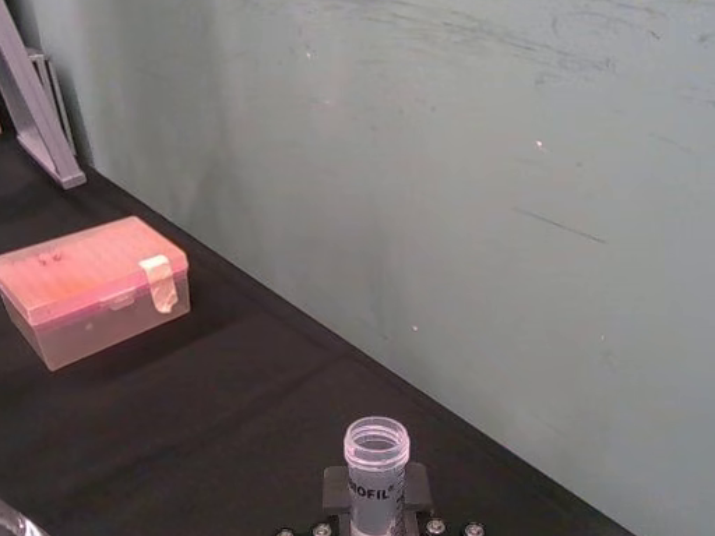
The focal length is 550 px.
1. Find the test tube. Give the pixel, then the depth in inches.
[376, 469], 5.6 inches
